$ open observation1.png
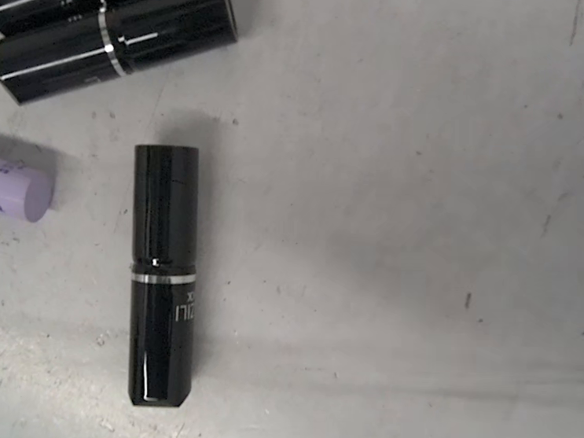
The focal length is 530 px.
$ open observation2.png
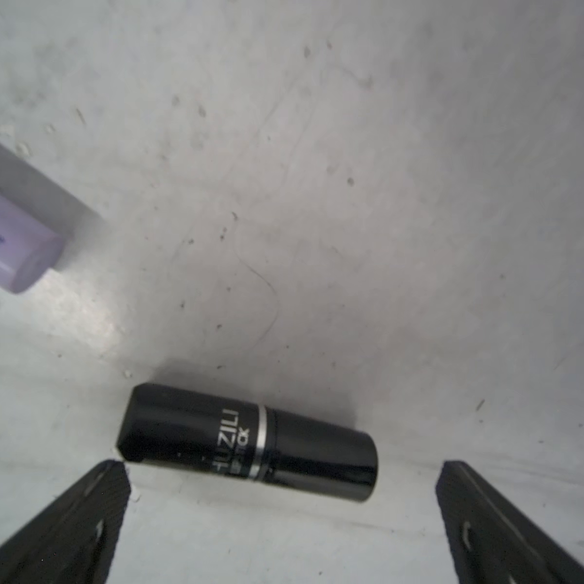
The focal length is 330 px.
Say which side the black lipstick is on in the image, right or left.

left

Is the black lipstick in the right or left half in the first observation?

left

